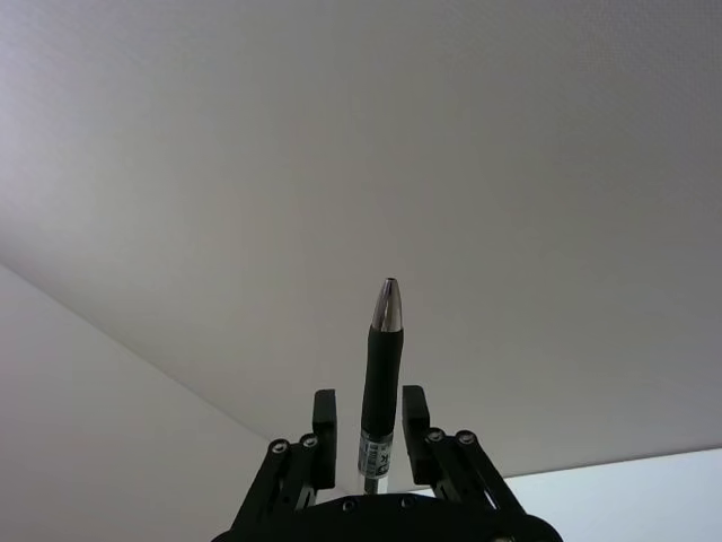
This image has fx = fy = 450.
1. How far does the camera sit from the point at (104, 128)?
About 35.4 cm.
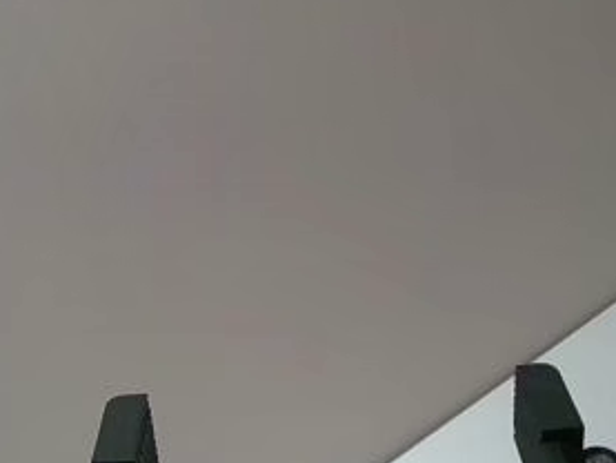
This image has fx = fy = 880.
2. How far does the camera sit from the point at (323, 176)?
About 37.6 cm.
